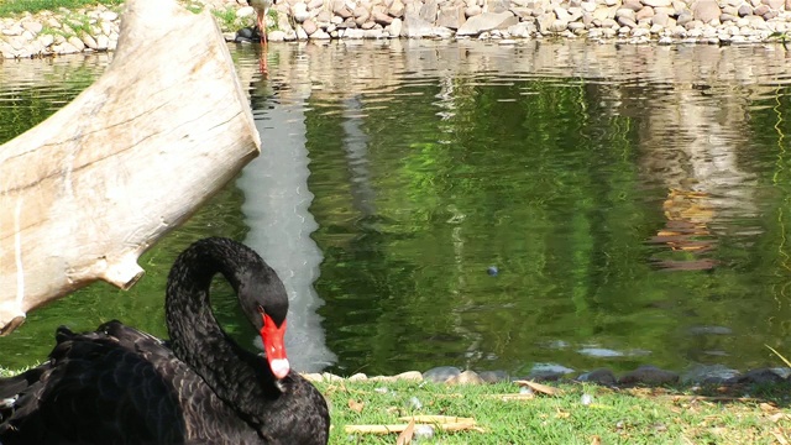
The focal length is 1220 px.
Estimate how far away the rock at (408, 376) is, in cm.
710.9
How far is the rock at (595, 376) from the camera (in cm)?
714.1
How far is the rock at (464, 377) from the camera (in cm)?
710.5
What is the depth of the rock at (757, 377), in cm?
700.4
